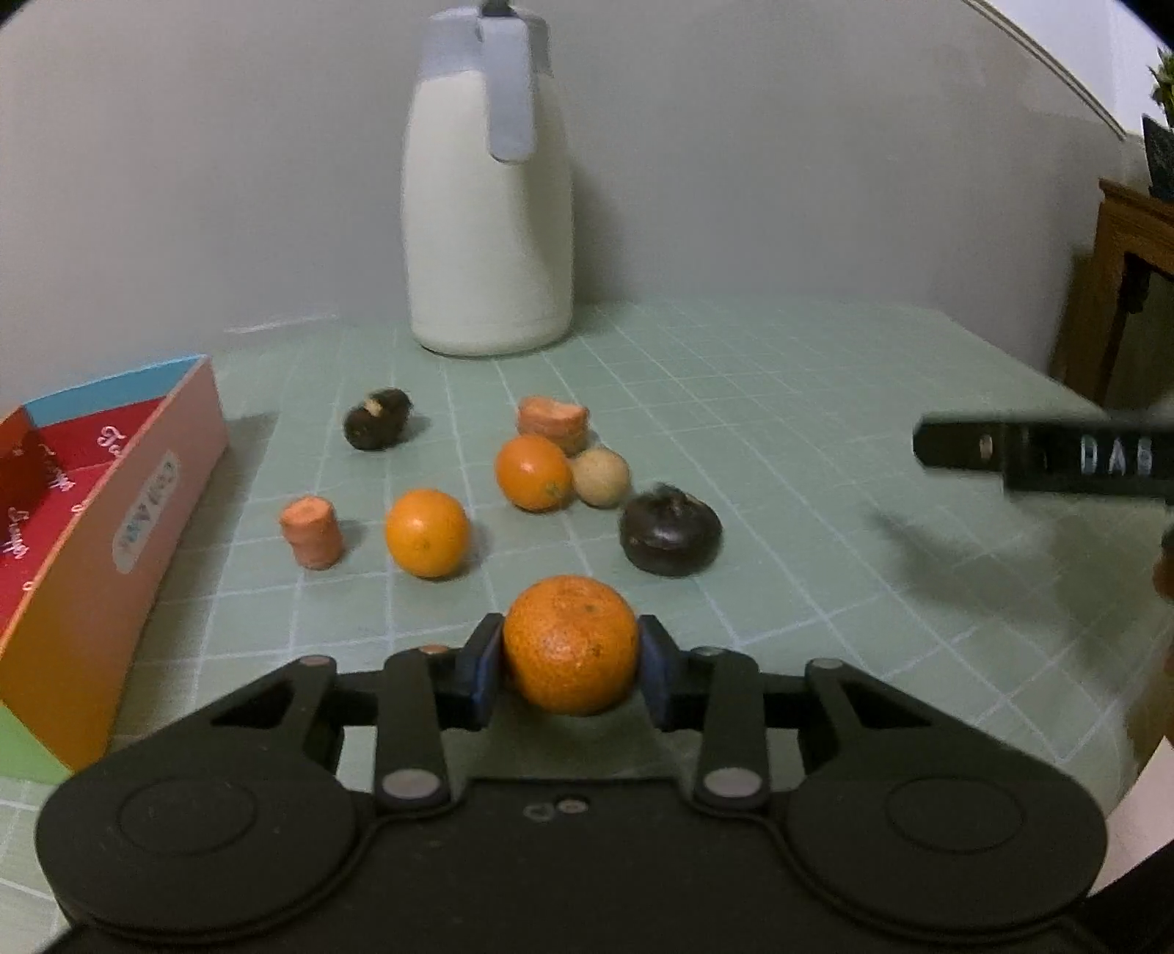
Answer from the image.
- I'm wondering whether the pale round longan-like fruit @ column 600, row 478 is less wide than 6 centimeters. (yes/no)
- Yes.
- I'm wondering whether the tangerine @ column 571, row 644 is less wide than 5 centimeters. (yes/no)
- Yes.
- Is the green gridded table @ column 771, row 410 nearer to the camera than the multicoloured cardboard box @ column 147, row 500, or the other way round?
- The multicoloured cardboard box.
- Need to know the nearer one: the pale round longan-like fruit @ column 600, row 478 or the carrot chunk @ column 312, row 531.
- The carrot chunk.
